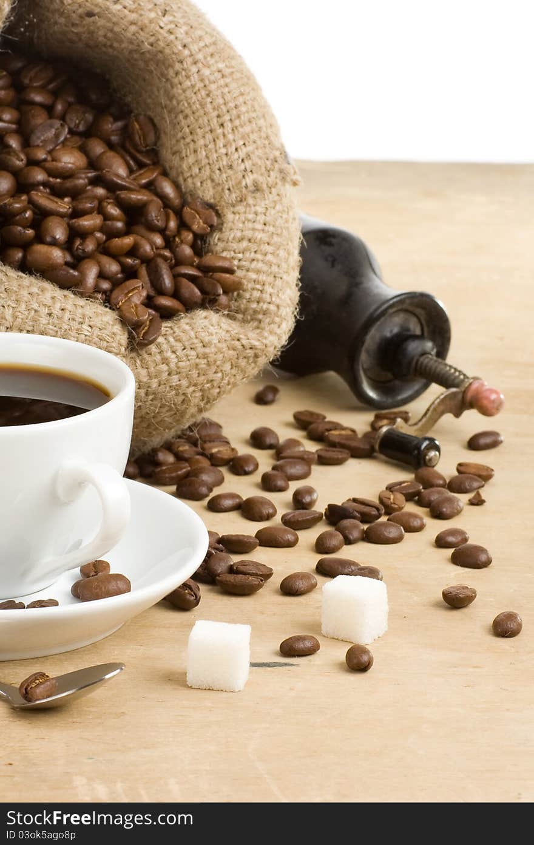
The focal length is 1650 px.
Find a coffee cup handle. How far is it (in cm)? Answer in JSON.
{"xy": [108, 502], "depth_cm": 39.7}
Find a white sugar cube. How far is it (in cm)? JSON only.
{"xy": [218, 655], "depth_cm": 40.6}
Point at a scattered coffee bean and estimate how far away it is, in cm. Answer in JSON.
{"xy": [240, 584], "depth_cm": 45.3}
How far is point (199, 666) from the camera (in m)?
0.408
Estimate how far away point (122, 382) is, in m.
0.432
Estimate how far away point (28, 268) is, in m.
0.499
